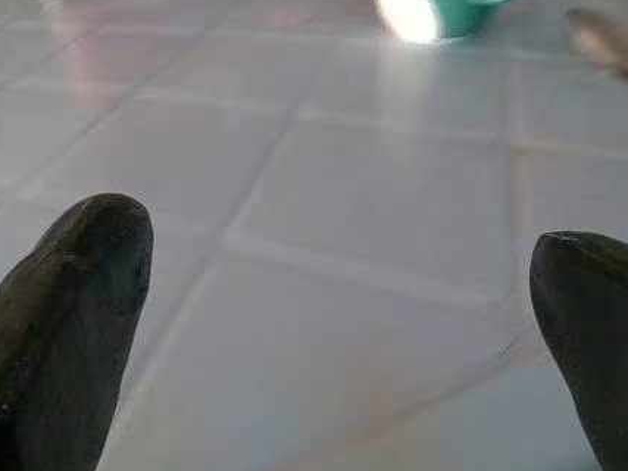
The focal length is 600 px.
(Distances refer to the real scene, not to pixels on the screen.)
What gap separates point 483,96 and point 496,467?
0.212 m

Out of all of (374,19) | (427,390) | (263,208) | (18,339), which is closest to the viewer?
(18,339)

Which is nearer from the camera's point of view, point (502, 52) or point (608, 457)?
point (608, 457)

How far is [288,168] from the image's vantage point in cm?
26.6

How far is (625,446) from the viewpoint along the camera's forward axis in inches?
3.04

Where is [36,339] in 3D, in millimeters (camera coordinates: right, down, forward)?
(-30, 11, 64)

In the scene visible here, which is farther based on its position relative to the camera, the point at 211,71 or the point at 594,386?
the point at 211,71

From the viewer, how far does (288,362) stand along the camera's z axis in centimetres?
17.8

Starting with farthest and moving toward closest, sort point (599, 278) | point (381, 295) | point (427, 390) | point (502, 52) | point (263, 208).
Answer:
1. point (502, 52)
2. point (263, 208)
3. point (381, 295)
4. point (427, 390)
5. point (599, 278)

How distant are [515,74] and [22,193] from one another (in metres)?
0.264

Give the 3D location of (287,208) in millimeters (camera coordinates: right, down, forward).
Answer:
(-11, -11, 242)

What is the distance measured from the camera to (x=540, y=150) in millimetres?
261

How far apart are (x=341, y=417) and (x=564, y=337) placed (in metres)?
0.082

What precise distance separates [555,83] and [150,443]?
0.270 metres

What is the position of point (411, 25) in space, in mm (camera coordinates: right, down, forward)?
(62, -134, 370)

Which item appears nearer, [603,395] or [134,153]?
[603,395]

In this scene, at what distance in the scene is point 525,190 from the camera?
23.8 centimetres

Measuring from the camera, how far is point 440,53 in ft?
1.182

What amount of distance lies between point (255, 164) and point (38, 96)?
18.4 cm

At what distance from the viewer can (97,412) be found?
0.264ft

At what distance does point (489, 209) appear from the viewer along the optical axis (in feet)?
0.755

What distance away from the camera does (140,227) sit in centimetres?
9.4
